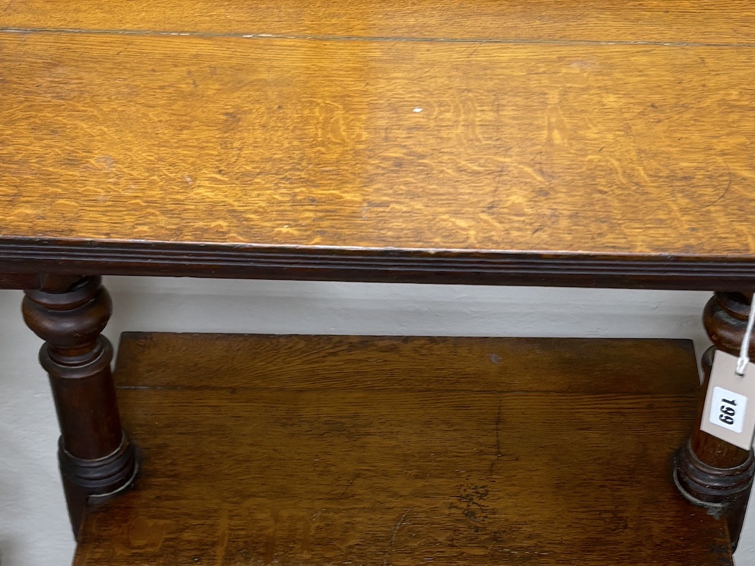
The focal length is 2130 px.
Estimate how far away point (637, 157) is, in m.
1.657
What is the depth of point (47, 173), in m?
1.629
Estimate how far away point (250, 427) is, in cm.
197.8
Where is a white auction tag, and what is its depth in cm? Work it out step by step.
Pixel: (733, 400)
Endpoints: (730, 442), (731, 354)
Size in pixels = sqrt((731 - 730)^2 + (442 - 354)^2) = 88 px
Real size: about 7.4 cm
Distance from the camera = focal length * real size / size in pixels = 2130 * 7.4 / 88 = 179.1 cm
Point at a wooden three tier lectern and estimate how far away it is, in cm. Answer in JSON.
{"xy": [402, 479], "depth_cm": 193.9}
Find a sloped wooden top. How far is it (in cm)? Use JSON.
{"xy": [410, 105], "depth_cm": 168.3}
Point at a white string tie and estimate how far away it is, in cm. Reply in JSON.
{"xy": [747, 336], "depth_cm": 172.8}
